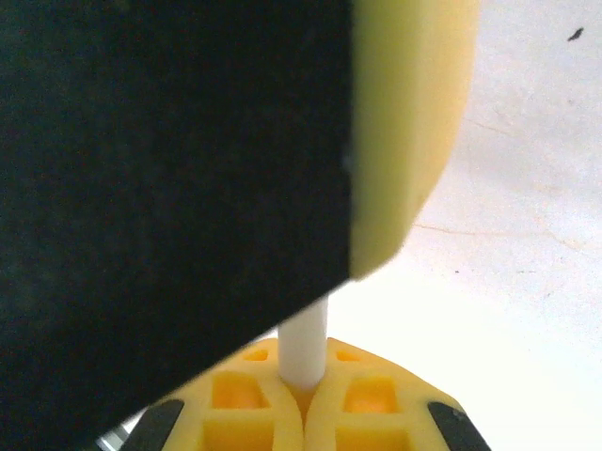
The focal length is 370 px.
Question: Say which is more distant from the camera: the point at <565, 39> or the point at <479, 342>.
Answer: point at <479, 342>

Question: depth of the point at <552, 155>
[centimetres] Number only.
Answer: 13.7

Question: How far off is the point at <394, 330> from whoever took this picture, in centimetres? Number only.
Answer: 17.6

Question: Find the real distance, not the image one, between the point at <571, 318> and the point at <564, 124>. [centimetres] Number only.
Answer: 7.4

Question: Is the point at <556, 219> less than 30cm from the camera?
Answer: yes

